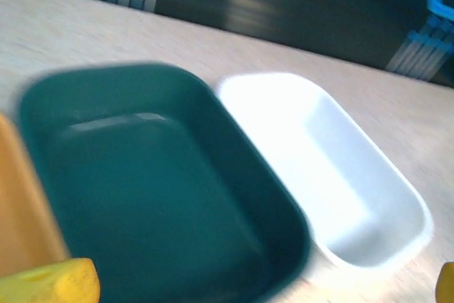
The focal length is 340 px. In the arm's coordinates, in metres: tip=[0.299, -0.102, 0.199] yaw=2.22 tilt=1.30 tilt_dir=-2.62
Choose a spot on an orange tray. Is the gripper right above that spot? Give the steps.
Orange tray: at (19, 233)
Where the gripper would land: below the picture
Gap right in the picture ≈ -0.115 m
Gap up in the picture ≈ 0.090 m
Picture right, in the arm's axes = (cos(yaw), sin(yaw)) = (cos(2.22), sin(2.22)) = (-0.605, 0.797)
Picture up, in the arm's axes = (-sin(yaw), cos(yaw)) = (-0.797, -0.605)
Move = gap right × picture right + gap up × picture up = -0.115 × (-0.605, 0.797) + 0.090 × (-0.797, -0.605) = (-0.002, -0.146) m
Goal = tip + move = (0.299, -0.102) + (-0.002, -0.146) = (0.297, -0.248) m
Distance to move = √((-0.002)² + (-0.146)²) = 0.146 m
Lined up (within 0.02 m)? 0.146 ≥ 0.02, so no
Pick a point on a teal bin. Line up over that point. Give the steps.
Teal bin: at (162, 194)
Where the gripper would land: below the picture
Gap right in the picture ≈ -0.026 m
Gap up in the picture ≈ 0.155 m
Picture right, in the arm's axes = (cos(yaw), sin(yaw)) = (cos(2.22), sin(2.22)) = (-0.605, 0.797)
Picture up, in the arm's axes = (-sin(yaw), cos(yaw)) = (-0.797, -0.605)
Move = gap right × picture right + gap up × picture up = -0.026 × (-0.605, 0.797) + 0.155 × (-0.797, -0.605) = (-0.108, -0.114) m
Goal = tip + move = (0.299, -0.102) + (-0.108, -0.114) = (0.191, -0.216) m
Distance to move = √((-0.108)² + (-0.114)²) = 0.157 m
Already lined up (within 0.02 m)? 0.157 ≥ 0.02, so no
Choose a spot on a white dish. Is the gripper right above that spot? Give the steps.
White dish: at (369, 219)
Where the gripper would land: below the picture
Gap right in the picture ≈ 0.207 m
Gap up in the picture ≈ 0.190 m
Picture right, in the arm's axes = (cos(yaw), sin(yaw)) = (cos(2.22), sin(2.22)) = (-0.605, 0.797)
Picture up, in the arm's axes = (-sin(yaw), cos(yaw)) = (-0.797, -0.605)
Move = gap right × picture right + gap up × picture up = 0.207 × (-0.605, 0.797) + 0.190 × (-0.797, -0.605) = (-0.277, 0.050) m
Goal = tip + move = (0.299, -0.102) + (-0.277, 0.050) = (0.022, -0.052) m
Distance to move = √((-0.277)² + 0.050²) = 0.281 m
Lined up (within 0.02 m)? 0.281 ≥ 0.02, so no
